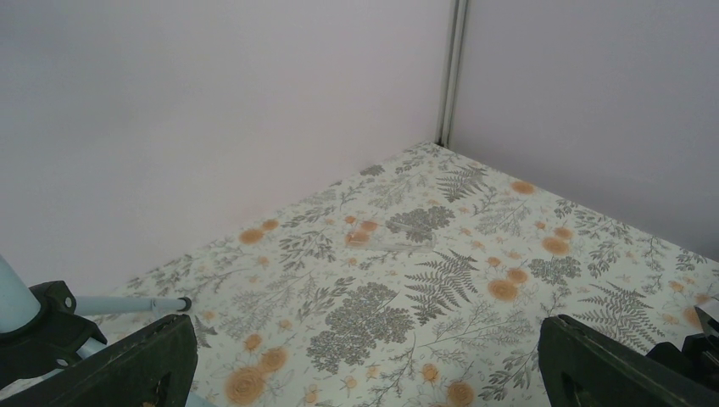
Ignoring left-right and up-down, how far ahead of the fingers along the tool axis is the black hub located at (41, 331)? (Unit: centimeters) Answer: 6.3 cm
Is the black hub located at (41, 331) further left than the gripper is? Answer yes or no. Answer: Yes
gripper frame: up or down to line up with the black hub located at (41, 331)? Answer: Down
